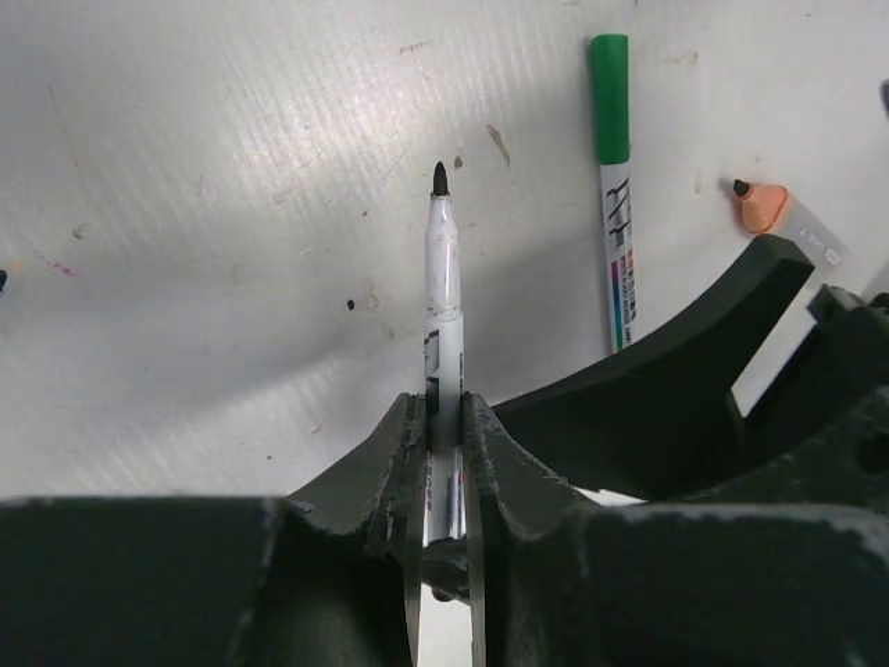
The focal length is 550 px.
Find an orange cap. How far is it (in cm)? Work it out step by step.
Location: (764, 202)
Edges: (740, 206), (786, 212)
Span in the image = sqrt((786 - 740)^2 + (212 - 206)^2) = 46 px
True span ≈ 2.0 cm
Depth = focal length * true span / span in the image = 550 * 2.0 / 46 = 23.9 cm
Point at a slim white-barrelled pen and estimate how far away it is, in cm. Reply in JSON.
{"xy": [442, 346], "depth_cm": 13.3}
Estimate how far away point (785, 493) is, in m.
0.10
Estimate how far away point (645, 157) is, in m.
0.21
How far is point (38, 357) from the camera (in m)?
0.14
